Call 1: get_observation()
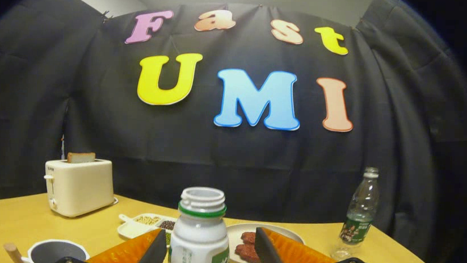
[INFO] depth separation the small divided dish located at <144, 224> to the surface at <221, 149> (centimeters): 36.2
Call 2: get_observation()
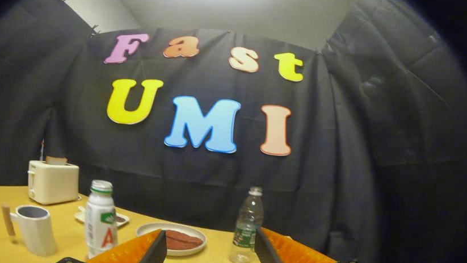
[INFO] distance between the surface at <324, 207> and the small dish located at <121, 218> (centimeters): 86.9
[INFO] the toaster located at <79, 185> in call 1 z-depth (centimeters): 38.0
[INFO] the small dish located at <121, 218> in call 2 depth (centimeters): 46.9
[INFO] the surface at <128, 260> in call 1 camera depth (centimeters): 6.8
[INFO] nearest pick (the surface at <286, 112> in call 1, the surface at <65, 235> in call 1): surface at <65, 235> in call 1
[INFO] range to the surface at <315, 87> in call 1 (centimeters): 77.1
